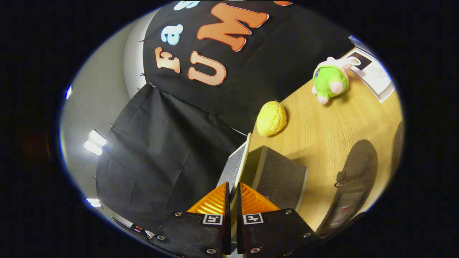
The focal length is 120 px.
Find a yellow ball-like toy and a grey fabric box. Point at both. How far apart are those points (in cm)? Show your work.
Yellow ball-like toy: at (271, 118), depth ≈ 45.9 cm
Grey fabric box: at (278, 175), depth ≈ 19.8 cm
Difference in the image plane ≈ 17.8 cm
Depth difference = 45.9 − 19.8 = 26.1 cm
Total distance = √(difference in the image plane² + depth difference²) = √(17.8² + 26.1²) = 31.6 cm
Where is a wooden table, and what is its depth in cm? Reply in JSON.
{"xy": [322, 125], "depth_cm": 29.2}
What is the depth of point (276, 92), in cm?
66.0
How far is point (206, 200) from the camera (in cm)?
9.5
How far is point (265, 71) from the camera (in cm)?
56.2
